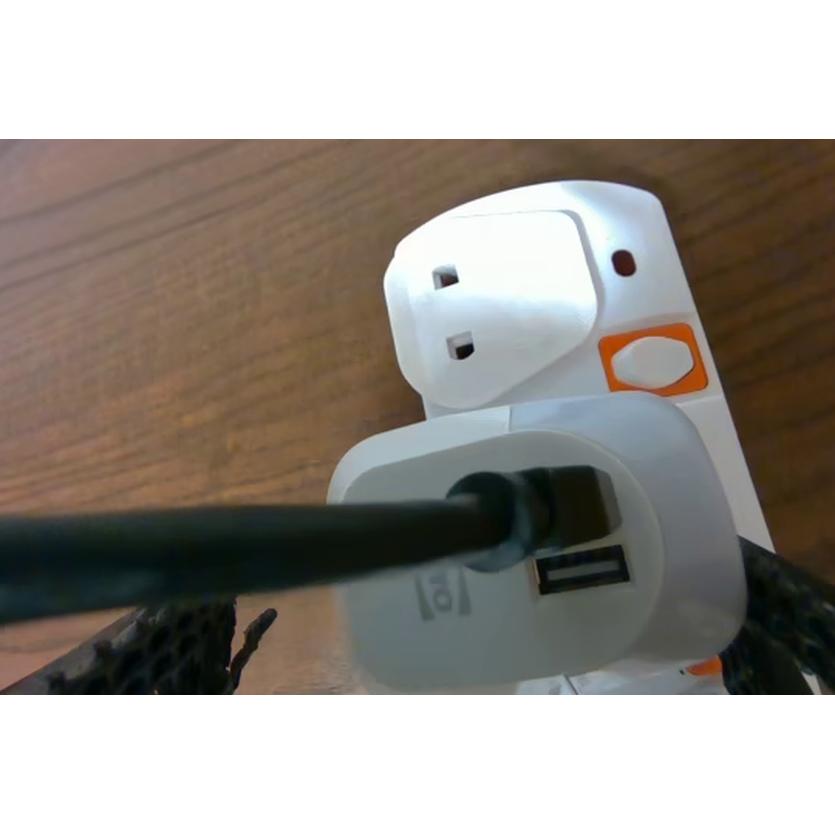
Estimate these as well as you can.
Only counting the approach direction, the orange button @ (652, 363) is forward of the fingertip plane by 31 mm.
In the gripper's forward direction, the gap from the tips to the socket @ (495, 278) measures 46 mm.
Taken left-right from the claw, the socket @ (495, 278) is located 11 mm to the right.
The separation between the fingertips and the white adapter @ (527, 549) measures 58 mm.
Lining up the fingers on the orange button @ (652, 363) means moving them 45 mm to the right and 36 mm up.
